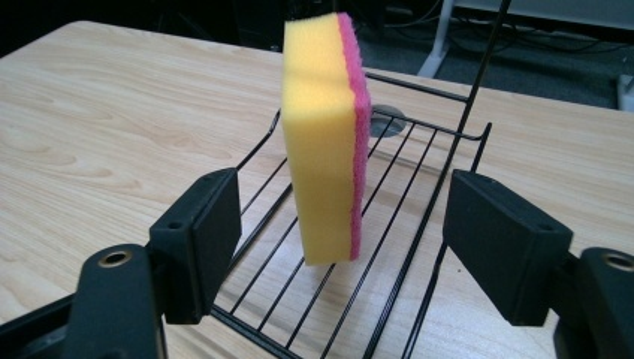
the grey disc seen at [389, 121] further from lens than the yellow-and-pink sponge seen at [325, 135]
Yes
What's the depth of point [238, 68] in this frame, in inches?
Point [238, 68] sits about 15.7in away.
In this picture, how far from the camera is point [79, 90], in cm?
The depth is 39.7cm.
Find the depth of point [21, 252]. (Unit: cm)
Looks like 25.0cm.
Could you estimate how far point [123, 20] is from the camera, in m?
Somewhere near 1.243m.
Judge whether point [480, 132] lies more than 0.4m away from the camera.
No
